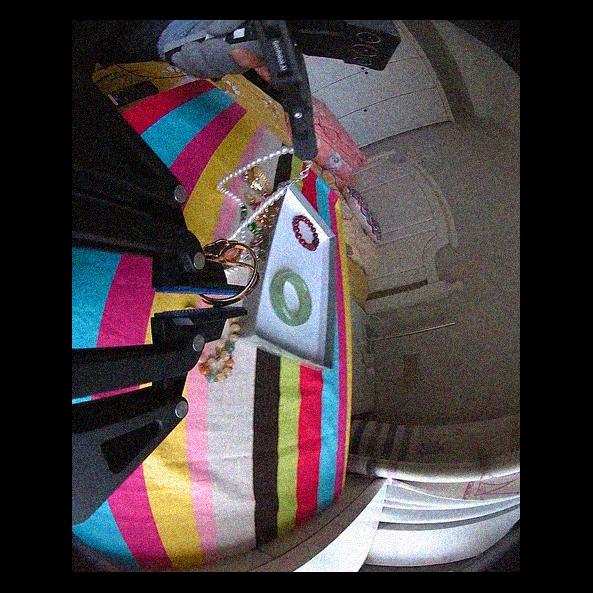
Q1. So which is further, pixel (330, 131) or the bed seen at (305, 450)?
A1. pixel (330, 131)

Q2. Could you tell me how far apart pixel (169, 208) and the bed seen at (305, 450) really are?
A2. 0.341 m

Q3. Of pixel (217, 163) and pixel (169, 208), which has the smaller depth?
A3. pixel (169, 208)

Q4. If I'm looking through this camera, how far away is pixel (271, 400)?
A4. 0.241 m

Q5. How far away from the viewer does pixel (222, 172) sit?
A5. 0.259 m

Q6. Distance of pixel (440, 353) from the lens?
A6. 0.836 m

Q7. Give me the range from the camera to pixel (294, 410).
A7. 0.269 m

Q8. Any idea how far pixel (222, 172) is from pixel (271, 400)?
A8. 0.317 m

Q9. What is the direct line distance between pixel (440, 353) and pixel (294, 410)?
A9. 0.935 m

